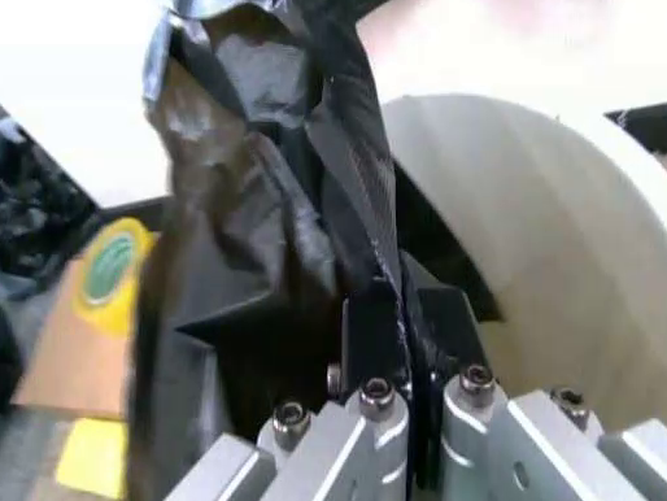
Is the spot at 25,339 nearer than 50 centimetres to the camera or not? no
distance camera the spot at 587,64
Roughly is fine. It's roughly 42 centimetres from the lens.
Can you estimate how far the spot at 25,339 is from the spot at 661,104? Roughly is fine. The distance is about 99 centimetres.
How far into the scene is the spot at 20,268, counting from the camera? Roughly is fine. Depth: 80 centimetres.
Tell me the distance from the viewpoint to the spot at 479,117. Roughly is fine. Roughly 23 centimetres.
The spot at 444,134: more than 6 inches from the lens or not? yes
